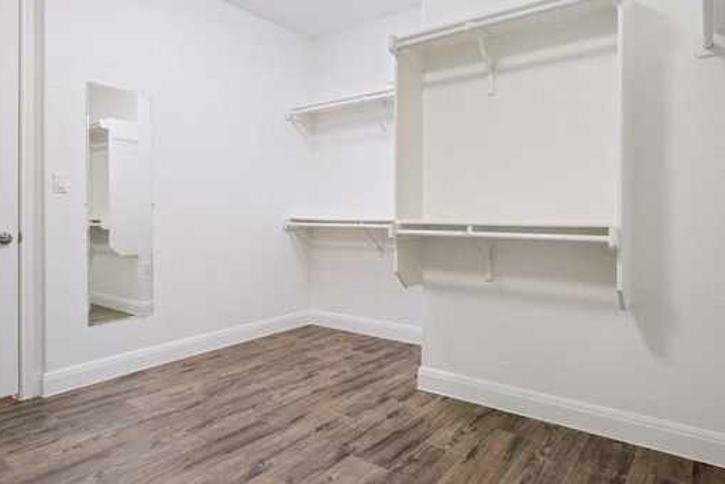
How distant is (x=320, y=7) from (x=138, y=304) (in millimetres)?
2546

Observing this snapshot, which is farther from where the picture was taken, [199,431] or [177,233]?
[177,233]

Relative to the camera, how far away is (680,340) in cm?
183

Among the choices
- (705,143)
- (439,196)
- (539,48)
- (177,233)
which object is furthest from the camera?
(177,233)

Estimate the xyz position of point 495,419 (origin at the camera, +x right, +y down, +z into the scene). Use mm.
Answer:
(658, 868, 2231)

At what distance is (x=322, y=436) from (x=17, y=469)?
3.95 feet

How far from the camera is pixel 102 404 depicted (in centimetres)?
254

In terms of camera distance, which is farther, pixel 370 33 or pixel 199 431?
pixel 370 33

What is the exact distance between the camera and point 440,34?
7.31 ft

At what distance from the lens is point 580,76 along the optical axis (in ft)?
6.66

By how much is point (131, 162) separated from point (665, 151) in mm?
3012

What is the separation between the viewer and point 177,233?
327cm

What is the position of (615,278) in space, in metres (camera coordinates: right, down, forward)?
(1.13, 0.16, 1.97)

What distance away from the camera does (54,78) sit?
8.65 feet

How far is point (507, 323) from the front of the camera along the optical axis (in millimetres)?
2316

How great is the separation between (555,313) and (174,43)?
3016 millimetres

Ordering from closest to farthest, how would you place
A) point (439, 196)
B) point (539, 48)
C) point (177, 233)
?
point (539, 48) → point (439, 196) → point (177, 233)

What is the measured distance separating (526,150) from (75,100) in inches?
102

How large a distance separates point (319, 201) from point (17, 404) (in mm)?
2464

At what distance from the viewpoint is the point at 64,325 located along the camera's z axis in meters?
2.73

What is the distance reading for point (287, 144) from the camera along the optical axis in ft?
13.1

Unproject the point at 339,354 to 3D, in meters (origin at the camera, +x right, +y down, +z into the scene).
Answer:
(-0.16, 0.80, 3.30)

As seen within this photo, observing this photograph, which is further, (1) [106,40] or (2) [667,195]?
(1) [106,40]
